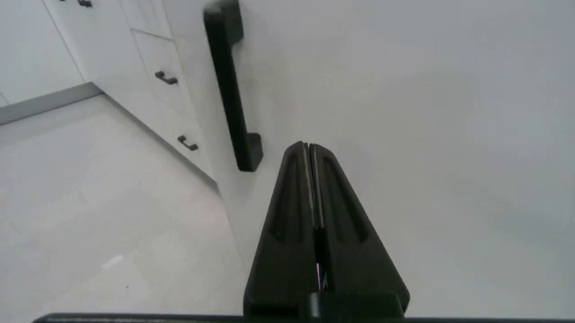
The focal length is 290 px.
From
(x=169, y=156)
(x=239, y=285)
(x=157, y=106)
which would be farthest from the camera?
(x=169, y=156)

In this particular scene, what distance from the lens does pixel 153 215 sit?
1.079m

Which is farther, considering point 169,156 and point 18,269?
point 169,156

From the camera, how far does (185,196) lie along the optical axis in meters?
1.153

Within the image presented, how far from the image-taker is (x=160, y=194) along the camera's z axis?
118.3 cm

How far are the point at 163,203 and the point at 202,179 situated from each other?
7.11 inches

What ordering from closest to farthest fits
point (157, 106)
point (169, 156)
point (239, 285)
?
point (239, 285) → point (157, 106) → point (169, 156)

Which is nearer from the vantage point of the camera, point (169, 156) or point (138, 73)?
point (138, 73)

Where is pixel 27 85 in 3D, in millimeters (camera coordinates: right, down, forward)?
(-1543, -452, 1739)

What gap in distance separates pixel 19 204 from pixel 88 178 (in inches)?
10.22

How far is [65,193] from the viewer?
124.2cm

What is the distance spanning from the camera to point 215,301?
2.546 ft

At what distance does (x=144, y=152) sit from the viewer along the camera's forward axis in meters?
1.475

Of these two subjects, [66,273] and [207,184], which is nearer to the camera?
[66,273]

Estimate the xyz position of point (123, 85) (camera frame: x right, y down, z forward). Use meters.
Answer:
(-0.750, -0.351, 1.353)

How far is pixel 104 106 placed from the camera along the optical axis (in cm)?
205.1

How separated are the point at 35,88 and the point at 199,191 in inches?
56.51

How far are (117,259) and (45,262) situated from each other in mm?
242

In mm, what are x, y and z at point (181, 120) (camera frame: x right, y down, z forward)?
(-337, -131, 948)

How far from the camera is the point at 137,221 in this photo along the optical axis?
1064 mm

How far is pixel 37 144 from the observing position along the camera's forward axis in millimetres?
1616

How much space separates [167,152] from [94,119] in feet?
2.623

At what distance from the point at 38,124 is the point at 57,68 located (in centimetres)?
37.9
